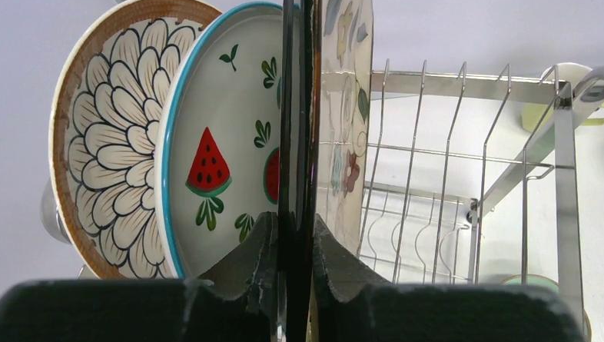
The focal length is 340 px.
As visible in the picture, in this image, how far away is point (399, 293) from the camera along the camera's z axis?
0.032m

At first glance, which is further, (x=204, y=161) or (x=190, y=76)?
(x=204, y=161)

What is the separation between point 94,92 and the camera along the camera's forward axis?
0.550ft

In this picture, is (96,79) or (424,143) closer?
(96,79)

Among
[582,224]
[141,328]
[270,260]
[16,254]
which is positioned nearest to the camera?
[141,328]

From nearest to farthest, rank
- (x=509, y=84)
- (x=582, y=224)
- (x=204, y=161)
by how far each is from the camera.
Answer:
(x=204, y=161) < (x=509, y=84) < (x=582, y=224)

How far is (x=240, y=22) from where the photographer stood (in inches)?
6.44

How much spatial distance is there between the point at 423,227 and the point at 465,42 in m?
0.330

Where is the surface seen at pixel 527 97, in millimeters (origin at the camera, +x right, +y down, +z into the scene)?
(172, -56, 254)

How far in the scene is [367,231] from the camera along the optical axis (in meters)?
0.614

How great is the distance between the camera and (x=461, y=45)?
0.588 m

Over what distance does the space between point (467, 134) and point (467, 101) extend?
0.078 metres

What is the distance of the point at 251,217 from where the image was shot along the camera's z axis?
192 mm

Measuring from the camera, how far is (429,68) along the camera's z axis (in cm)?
64.3

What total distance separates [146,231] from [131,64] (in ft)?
0.322

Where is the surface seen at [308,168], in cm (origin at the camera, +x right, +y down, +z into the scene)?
(0.2, -0.1, 9.9)

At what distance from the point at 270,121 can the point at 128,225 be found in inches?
4.04

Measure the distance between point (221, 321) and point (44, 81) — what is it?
0.419 meters

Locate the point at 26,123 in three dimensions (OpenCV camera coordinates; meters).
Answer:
(-0.279, -0.048, 0.333)

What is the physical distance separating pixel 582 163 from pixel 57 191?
0.737 meters

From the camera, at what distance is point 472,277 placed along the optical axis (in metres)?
0.538

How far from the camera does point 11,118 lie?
1.047 feet

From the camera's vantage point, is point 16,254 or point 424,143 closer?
point 16,254
